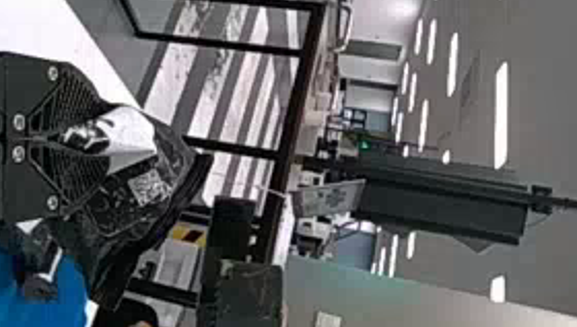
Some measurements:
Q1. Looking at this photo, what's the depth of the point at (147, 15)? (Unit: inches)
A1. Approximately 88.9 inches.

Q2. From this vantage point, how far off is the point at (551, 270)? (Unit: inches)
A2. The depth is 139.1 inches.

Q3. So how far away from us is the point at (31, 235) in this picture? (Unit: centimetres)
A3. The depth is 49.8 centimetres.

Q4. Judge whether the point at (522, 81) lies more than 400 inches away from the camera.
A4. No

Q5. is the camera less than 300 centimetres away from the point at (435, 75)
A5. No

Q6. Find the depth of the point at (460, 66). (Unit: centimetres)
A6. The camera is 705.3 centimetres from the point at (460, 66).

